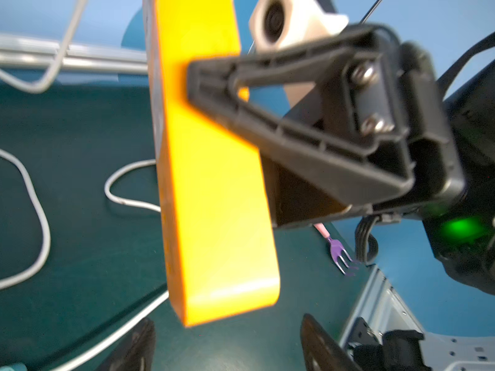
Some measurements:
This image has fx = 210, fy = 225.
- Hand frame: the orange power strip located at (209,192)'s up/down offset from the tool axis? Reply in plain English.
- In the wrist camera image, the vertical offset of the orange power strip located at (209,192) from the gripper's pointing line is 59 mm up.
